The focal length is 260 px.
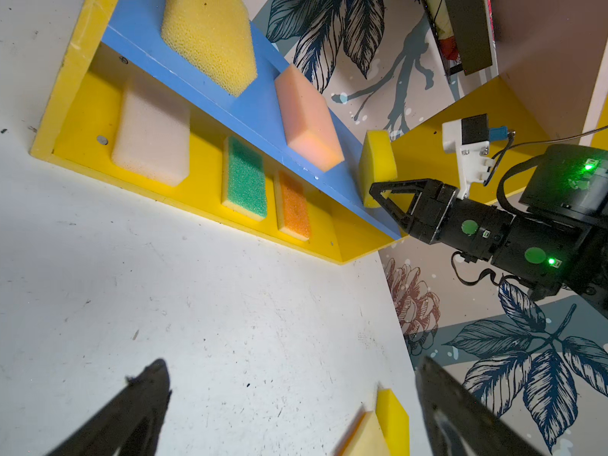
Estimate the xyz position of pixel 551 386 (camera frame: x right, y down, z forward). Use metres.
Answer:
(0.520, 0.312, 0.574)

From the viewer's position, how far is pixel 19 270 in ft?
0.578

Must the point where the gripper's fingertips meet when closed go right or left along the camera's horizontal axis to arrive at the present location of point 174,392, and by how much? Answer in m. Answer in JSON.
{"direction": "left", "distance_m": 0.111}

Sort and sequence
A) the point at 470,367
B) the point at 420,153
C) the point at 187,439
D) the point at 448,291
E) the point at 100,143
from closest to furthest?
1. the point at 187,439
2. the point at 100,143
3. the point at 420,153
4. the point at 470,367
5. the point at 448,291

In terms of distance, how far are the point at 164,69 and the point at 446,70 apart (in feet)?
1.410

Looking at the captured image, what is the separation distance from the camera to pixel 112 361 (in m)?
0.201

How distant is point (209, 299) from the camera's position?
29.2cm

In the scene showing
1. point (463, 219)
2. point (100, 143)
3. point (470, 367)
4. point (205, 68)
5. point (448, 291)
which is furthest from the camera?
point (448, 291)

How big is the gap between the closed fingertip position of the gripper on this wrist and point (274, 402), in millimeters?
260

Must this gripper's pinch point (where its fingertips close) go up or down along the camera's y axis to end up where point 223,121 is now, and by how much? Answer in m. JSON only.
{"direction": "up", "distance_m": 0.134}

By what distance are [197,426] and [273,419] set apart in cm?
9.7

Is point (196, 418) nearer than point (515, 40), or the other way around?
point (196, 418)

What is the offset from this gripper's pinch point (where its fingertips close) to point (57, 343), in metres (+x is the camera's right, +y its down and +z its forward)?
(-0.174, 0.030, 0.085)

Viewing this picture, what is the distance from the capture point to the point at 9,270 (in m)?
0.173

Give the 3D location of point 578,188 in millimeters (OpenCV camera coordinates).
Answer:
(246, -33, 242)

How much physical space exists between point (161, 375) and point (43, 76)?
1.037 feet

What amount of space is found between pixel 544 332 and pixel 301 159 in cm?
68.4

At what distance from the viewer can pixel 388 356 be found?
1.950 ft

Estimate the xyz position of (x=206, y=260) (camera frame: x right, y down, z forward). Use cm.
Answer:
(-11.9, 3.7, 30.7)

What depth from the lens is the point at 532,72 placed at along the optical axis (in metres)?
0.354

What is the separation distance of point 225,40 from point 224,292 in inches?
9.55

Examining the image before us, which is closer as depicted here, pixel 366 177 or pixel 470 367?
pixel 366 177

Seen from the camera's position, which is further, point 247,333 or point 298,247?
point 298,247

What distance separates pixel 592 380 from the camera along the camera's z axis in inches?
21.29

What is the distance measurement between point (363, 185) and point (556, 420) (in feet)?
2.043

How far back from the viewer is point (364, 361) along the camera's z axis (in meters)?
0.504

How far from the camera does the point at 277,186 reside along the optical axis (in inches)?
17.87
